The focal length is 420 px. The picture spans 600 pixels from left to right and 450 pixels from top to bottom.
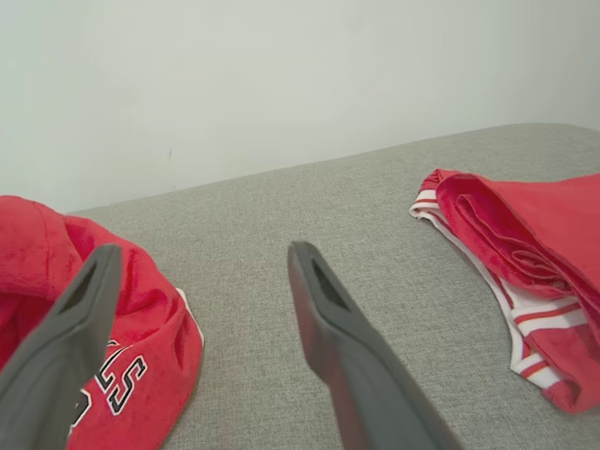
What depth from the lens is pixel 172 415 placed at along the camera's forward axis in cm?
19.4

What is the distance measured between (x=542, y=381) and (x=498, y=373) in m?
0.018

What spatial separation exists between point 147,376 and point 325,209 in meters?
0.214

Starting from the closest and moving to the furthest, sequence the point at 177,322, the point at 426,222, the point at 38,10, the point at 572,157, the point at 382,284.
1. the point at 177,322
2. the point at 382,284
3. the point at 426,222
4. the point at 572,157
5. the point at 38,10

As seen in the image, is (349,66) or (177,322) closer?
(177,322)

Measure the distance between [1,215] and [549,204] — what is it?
309mm

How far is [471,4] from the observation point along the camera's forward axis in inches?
22.98

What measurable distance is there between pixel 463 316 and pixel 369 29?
17.77 inches

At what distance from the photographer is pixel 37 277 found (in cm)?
19.4

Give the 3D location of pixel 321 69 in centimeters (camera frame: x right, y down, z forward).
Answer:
(2.6, -21.1, 59.3)

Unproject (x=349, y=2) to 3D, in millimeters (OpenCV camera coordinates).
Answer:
(60, -281, 562)

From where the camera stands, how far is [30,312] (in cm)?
20.2

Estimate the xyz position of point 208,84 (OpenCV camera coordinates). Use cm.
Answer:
(-12.7, -19.6, 57.8)

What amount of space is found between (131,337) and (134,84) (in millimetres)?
463

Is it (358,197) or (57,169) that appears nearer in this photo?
(358,197)

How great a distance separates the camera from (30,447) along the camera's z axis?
0.179 feet

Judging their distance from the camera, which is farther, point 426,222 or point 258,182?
point 258,182

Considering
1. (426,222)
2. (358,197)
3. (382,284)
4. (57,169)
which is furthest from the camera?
(57,169)

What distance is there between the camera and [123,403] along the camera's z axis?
0.592ft

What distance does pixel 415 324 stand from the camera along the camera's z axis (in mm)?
242

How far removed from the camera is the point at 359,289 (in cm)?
27.0

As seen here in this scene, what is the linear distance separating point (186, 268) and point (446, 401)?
0.190 metres

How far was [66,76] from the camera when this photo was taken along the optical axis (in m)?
0.544
